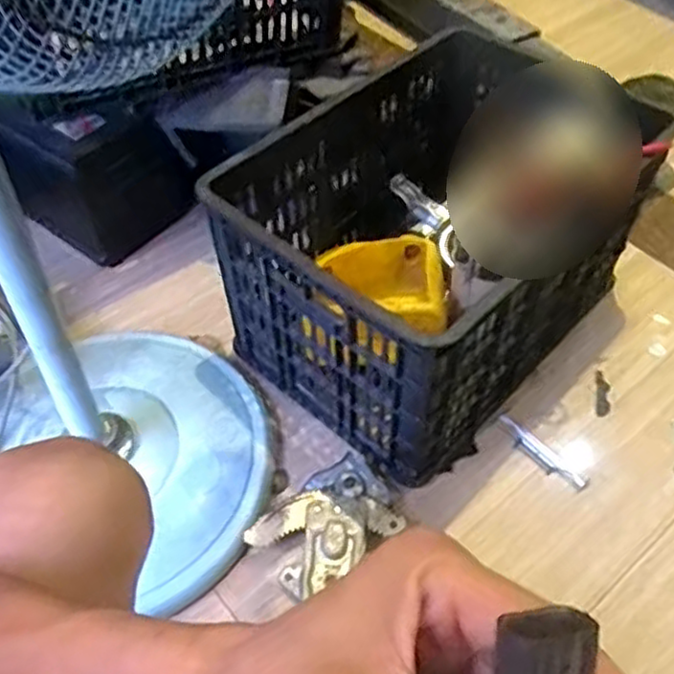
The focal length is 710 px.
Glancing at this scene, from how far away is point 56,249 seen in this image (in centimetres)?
105.2

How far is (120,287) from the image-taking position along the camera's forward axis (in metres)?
1.05

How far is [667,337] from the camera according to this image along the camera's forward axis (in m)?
0.96

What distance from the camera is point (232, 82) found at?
942 mm

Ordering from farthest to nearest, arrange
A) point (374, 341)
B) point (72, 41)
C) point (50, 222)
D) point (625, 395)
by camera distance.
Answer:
point (50, 222), point (625, 395), point (374, 341), point (72, 41)

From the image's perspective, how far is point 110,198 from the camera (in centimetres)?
102.3

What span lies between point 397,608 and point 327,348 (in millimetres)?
594

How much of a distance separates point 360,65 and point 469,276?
0.42 metres

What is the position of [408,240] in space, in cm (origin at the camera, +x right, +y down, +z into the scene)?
(9.8, -13.2, 98.0)

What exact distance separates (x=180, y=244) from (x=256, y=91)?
27.6cm

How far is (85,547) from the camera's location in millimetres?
344

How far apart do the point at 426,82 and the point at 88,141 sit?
45.0 cm

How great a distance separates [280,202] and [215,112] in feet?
0.56

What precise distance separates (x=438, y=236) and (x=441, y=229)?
1.2cm

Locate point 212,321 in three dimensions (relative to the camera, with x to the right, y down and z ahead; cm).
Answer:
(-17.5, -2.2, 99.9)

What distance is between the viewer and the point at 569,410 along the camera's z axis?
2.939 ft

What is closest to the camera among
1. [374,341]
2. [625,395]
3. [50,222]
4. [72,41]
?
[72,41]

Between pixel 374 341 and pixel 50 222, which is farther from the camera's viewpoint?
pixel 50 222

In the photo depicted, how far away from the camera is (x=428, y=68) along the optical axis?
0.95 metres

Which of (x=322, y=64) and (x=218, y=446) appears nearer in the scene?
(x=218, y=446)

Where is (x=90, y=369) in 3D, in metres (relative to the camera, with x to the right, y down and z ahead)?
(-0.308, 0.040, 0.889)

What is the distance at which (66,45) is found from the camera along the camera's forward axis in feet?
1.24

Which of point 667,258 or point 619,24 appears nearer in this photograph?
point 667,258
